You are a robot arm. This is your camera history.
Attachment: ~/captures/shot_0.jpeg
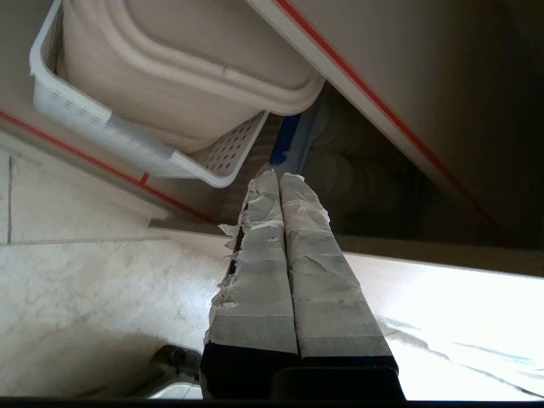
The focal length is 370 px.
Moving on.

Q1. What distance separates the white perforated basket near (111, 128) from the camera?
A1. 0.395 metres

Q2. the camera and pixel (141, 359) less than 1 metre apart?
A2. Yes

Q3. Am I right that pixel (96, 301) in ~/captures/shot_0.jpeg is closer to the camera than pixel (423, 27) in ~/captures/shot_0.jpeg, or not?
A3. No

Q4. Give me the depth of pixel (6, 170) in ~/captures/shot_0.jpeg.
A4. 0.535 metres

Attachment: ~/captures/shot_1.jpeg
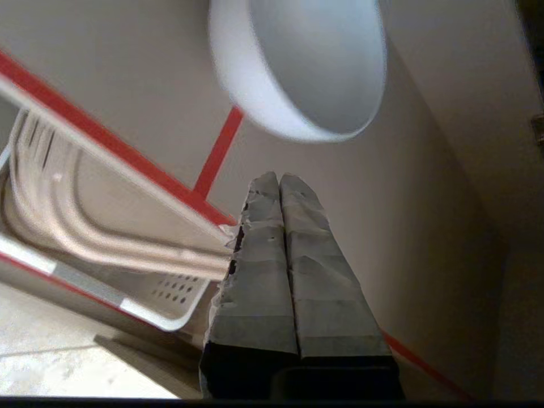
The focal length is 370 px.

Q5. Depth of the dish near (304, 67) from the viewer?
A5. 0.225 metres

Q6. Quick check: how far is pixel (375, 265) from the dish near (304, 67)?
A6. 0.190 metres

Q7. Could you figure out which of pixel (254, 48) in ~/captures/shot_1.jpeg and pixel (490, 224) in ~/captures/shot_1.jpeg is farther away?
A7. Pixel (490, 224) in ~/captures/shot_1.jpeg

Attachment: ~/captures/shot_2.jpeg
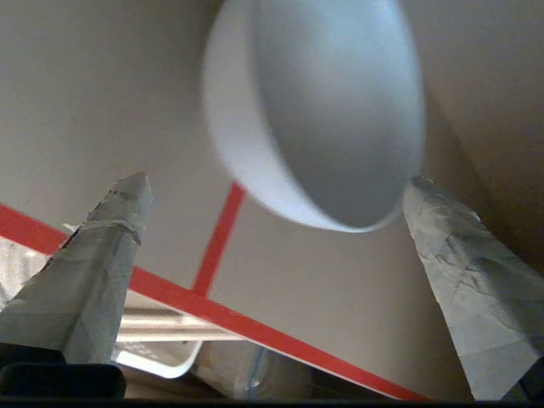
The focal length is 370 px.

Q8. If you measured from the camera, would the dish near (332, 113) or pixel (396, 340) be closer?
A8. The dish near (332, 113)

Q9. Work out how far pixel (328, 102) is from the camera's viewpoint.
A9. 0.182 metres

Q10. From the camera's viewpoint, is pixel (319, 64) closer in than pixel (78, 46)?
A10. No

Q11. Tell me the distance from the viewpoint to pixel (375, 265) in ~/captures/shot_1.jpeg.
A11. 0.334 metres

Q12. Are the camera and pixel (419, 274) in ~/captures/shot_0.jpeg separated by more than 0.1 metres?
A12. Yes

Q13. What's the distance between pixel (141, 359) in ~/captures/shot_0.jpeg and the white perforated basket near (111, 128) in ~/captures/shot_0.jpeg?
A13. 0.475 metres

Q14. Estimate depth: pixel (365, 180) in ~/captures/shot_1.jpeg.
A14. 0.325 metres

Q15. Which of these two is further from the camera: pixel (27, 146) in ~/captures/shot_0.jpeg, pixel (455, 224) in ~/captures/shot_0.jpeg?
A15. Pixel (455, 224) in ~/captures/shot_0.jpeg

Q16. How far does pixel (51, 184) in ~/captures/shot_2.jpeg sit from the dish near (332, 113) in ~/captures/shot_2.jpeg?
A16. 0.128 metres

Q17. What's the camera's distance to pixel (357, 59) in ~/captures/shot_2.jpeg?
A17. 0.178 metres

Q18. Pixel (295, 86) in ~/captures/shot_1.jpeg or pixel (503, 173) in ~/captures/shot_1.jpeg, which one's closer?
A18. Pixel (295, 86) in ~/captures/shot_1.jpeg

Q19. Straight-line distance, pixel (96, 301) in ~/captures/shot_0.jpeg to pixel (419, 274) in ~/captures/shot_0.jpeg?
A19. 0.558 metres

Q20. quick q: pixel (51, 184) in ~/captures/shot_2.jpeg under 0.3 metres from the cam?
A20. Yes

